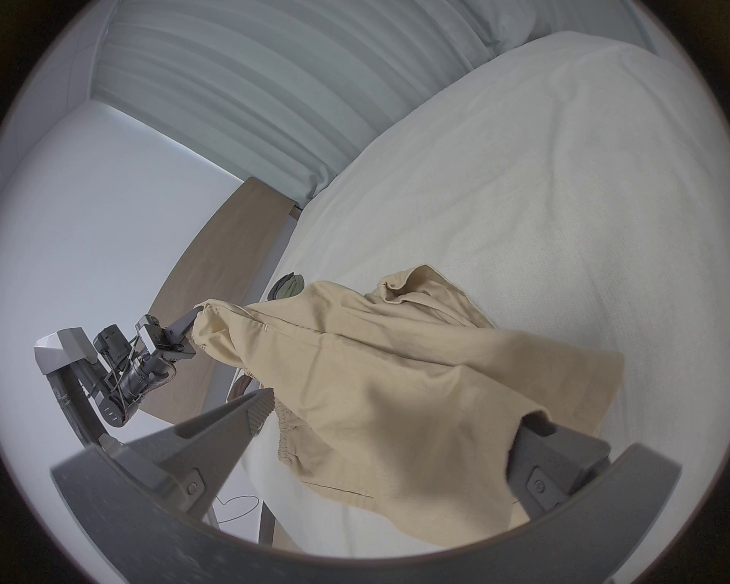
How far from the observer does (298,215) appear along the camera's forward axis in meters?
1.358

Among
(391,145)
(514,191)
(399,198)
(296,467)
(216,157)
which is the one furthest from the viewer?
(216,157)

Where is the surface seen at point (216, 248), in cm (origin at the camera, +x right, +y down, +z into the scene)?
(-79.9, -23.8, 89.8)

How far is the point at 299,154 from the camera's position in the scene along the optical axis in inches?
41.21

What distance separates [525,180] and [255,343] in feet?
1.203

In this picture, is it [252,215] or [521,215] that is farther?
[252,215]

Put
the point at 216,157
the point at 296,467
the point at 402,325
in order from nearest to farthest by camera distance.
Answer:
the point at 402,325, the point at 296,467, the point at 216,157

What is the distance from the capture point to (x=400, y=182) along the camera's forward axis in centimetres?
39.7

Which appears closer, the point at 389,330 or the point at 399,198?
the point at 389,330

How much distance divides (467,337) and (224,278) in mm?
1110

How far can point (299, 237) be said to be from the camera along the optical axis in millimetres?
941

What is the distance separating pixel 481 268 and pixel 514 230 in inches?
2.04

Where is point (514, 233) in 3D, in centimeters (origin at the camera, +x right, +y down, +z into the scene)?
(14.5, -5.7, 15.8)

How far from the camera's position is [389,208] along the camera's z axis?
375 millimetres

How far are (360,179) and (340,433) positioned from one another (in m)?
0.745

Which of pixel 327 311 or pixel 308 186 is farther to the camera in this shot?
pixel 308 186

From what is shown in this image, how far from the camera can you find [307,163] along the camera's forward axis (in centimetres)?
109.8

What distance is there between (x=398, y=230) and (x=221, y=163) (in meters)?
1.487

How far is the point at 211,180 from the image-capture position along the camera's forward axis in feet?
3.339

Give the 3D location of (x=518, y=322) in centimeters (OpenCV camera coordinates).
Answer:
(12.0, 2.4, 12.9)

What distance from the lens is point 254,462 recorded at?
31.9 cm

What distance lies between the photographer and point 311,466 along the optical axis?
0.196 m

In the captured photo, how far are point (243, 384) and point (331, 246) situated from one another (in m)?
0.449
